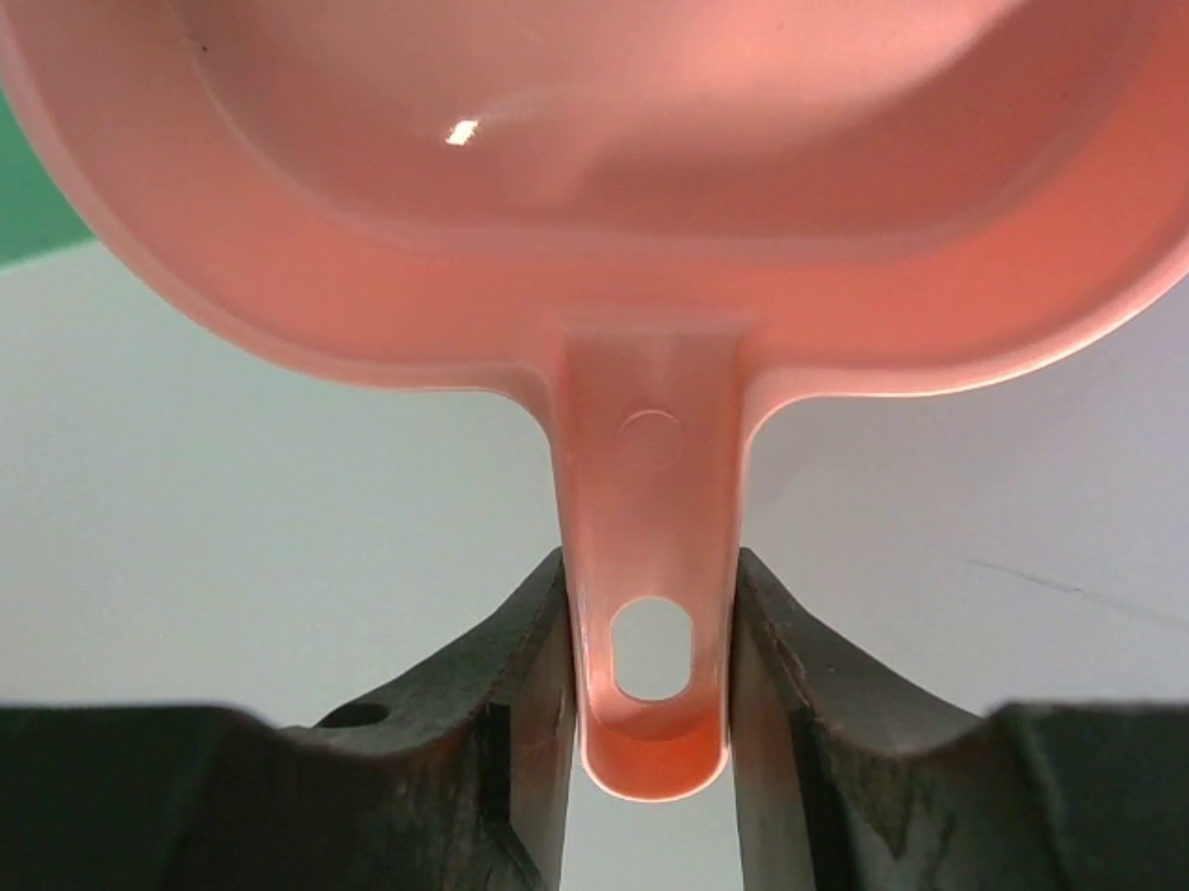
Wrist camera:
> Jaw opening for the dustpan handle at column 651, row 431?
(A) 2.4 centimeters (B) 4.6 centimeters
(A) 2.4 centimeters
> Estimate the distance from the camera to the dustpan handle at column 651, row 431.
(A) 19.2 centimeters (B) 5.9 centimeters (C) 10.6 centimeters (D) 3.3 centimeters
(C) 10.6 centimeters
